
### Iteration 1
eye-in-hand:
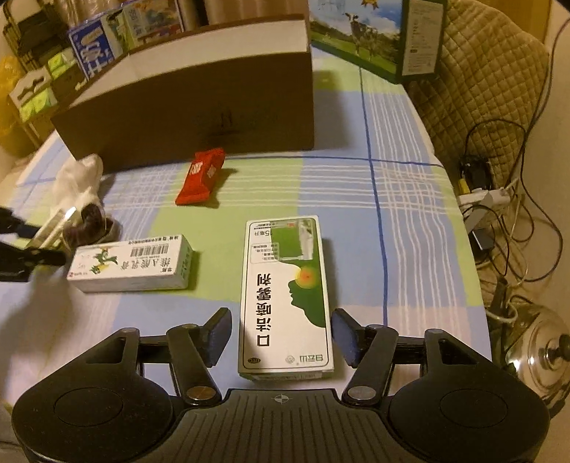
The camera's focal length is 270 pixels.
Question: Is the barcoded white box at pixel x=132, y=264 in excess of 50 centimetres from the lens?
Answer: No.

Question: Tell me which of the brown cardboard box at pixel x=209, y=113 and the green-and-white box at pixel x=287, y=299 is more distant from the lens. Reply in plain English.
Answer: It would be the brown cardboard box.


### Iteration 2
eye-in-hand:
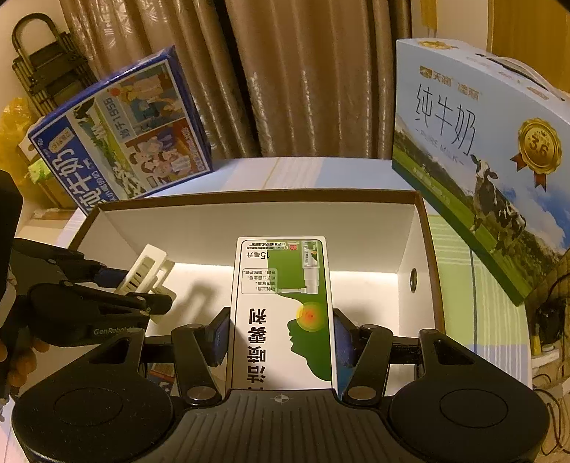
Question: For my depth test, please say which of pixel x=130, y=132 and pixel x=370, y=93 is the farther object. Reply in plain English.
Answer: The farther one is pixel x=370, y=93.

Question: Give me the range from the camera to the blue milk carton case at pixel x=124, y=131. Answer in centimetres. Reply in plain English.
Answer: About 35.4 centimetres.

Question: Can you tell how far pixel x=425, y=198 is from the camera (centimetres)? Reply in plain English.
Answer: About 33.9 centimetres from the camera.

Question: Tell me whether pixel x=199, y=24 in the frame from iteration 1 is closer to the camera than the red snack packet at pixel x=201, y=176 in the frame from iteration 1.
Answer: No.

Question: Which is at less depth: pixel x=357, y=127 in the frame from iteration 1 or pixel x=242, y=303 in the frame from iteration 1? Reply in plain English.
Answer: It looks like pixel x=242, y=303 in the frame from iteration 1 is nearer.

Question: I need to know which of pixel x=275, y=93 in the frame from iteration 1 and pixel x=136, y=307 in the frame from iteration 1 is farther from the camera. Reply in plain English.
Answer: Pixel x=275, y=93 in the frame from iteration 1 is the more distant one.

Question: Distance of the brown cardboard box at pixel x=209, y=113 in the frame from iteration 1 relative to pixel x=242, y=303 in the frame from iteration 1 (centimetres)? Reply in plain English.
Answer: Looks like 20.3 centimetres.

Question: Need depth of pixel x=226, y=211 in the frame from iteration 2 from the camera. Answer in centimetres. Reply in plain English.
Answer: It's 24.2 centimetres away.

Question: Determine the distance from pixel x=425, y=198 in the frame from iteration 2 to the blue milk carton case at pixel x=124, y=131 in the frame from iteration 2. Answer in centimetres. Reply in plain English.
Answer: Around 45.4 centimetres, point to point.

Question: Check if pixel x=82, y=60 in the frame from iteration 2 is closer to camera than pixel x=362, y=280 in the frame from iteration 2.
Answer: No.

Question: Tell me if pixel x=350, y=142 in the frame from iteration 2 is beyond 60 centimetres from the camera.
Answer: Yes.

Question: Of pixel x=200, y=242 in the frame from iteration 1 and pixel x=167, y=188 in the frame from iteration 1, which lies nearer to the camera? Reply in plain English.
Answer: The nearer one is pixel x=200, y=242 in the frame from iteration 1.

